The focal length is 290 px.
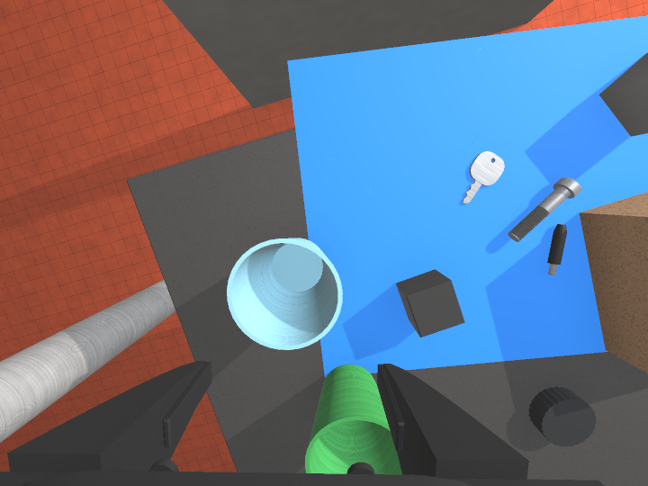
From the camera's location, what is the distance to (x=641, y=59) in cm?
24.5

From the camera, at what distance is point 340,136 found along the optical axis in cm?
26.2

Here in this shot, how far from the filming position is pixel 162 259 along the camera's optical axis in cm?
28.2

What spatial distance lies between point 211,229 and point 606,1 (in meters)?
1.629

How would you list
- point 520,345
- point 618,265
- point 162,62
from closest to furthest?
point 618,265, point 520,345, point 162,62

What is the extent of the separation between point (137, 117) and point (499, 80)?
51.61 inches

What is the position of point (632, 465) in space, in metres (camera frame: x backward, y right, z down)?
(-0.309, 0.324, 0.234)

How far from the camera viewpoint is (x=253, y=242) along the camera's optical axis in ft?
0.912

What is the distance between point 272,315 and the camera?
0.760 feet

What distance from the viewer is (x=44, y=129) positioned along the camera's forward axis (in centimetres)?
116.5

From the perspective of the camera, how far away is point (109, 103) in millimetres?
1147

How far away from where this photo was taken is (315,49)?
832 millimetres

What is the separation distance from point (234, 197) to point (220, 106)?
3.439 ft

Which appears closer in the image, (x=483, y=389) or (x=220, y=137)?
(x=483, y=389)

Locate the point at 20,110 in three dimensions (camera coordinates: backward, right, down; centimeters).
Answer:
(-115.6, -119.5, -52.2)

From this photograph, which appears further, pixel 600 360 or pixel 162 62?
pixel 162 62

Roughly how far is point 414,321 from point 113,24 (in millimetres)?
1505
